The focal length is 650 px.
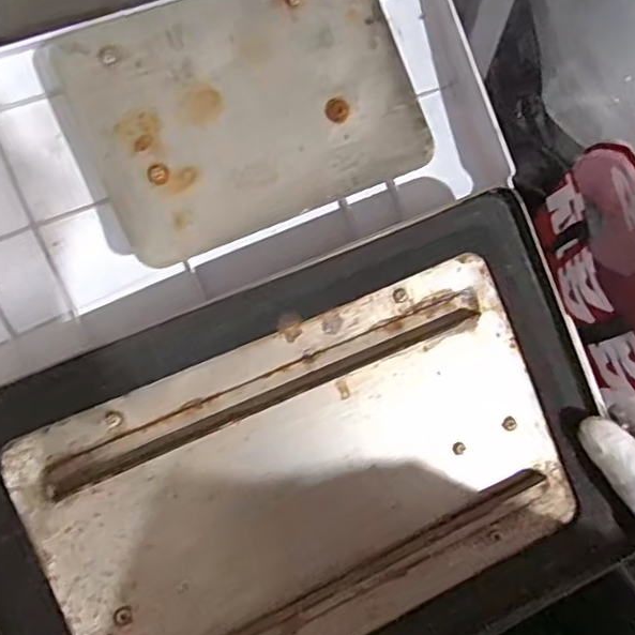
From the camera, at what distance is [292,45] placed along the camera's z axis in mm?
304

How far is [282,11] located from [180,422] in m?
0.199

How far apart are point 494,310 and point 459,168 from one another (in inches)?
3.45

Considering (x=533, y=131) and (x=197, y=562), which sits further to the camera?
(x=533, y=131)

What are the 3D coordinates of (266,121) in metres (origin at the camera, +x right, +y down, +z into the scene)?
(-0.024, -0.092, 0.301)

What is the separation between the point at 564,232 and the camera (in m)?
0.863

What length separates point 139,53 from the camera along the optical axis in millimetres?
289

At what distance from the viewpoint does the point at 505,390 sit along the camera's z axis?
13.55 inches

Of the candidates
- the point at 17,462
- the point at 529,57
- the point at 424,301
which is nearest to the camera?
the point at 17,462

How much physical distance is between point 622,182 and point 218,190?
76.3 cm

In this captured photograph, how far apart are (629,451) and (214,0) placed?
29.9cm

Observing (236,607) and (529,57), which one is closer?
(236,607)

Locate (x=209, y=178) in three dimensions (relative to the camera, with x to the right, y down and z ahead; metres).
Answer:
(-0.049, -0.064, 0.295)

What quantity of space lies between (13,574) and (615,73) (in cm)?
98.1

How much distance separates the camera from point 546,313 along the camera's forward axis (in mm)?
343

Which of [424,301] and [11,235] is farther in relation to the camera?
[424,301]

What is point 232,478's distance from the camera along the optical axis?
0.312m

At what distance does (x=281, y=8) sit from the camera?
0.991 ft

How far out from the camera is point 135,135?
28.8cm

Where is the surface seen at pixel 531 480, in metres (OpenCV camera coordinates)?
(0.114, 0.085, 0.346)

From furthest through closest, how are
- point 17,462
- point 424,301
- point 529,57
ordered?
point 529,57, point 424,301, point 17,462

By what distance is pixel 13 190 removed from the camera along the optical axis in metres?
0.298

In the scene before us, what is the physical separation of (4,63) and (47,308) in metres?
0.114
